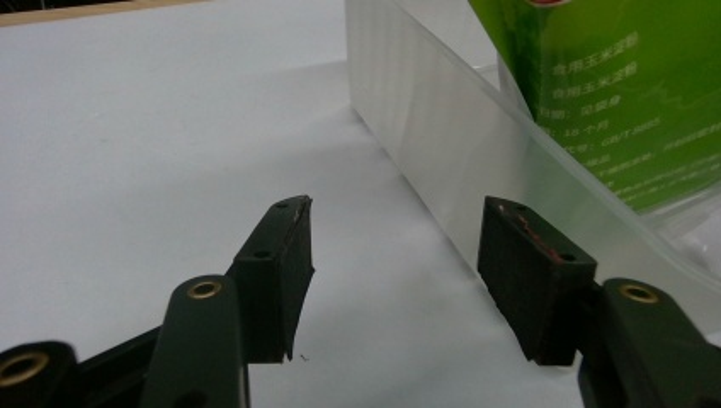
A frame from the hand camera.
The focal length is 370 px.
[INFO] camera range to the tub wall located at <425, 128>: 17.5 cm
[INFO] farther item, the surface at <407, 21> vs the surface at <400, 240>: The surface at <400, 240>
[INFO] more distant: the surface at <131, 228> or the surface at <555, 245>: The surface at <131, 228>
